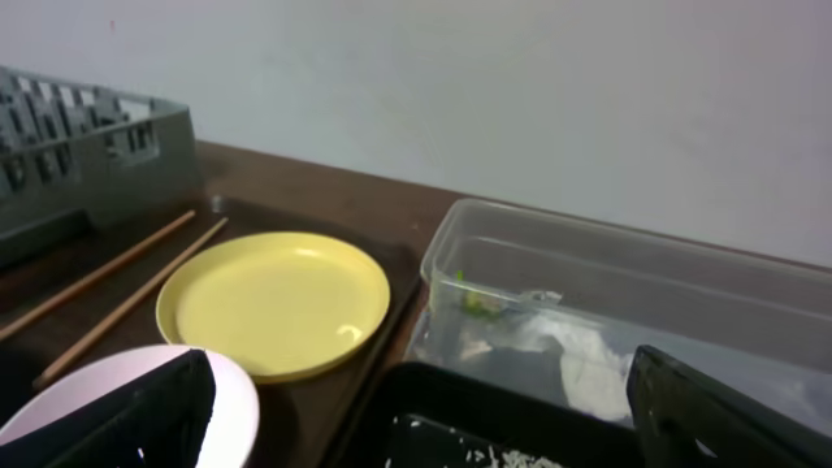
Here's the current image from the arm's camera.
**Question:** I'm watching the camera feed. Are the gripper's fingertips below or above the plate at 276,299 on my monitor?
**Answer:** below

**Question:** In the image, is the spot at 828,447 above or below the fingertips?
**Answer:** below

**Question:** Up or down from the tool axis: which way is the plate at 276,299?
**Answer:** down

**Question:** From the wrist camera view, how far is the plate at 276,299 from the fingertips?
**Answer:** ~11.8 in

